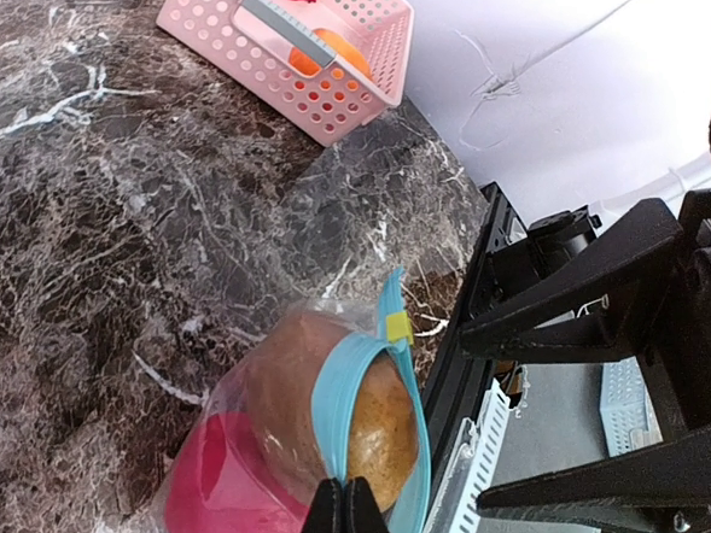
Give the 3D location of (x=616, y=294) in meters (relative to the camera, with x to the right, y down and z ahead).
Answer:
(0.092, 0.009, 0.127)

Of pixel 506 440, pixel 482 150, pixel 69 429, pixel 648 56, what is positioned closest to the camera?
pixel 69 429

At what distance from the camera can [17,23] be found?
187mm

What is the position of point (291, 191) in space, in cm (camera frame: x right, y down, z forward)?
(-4.9, -5.8, 31.2)

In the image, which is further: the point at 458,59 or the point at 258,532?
the point at 458,59

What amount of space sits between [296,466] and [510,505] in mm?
57

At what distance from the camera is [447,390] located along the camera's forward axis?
1.150 ft

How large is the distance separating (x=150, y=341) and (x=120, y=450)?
2.34 inches

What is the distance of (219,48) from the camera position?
28.7cm

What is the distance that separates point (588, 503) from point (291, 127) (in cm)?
33.6

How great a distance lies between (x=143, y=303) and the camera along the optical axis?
0.201 m

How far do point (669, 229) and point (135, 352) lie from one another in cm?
23.0

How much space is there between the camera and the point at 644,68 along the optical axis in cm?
44.8

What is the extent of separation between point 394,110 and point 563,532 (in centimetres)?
58.0

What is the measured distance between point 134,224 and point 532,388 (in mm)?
461

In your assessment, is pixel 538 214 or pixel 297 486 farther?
pixel 538 214

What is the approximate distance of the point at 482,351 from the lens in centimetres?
12.9

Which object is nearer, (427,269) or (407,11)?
(427,269)

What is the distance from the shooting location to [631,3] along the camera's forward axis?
1.308 ft

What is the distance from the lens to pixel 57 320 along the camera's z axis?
165 mm

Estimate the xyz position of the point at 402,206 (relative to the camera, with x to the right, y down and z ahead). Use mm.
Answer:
(47, -60, 411)

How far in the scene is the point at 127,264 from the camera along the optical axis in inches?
7.96

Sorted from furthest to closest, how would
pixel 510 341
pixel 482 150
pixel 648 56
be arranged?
pixel 482 150 > pixel 648 56 > pixel 510 341
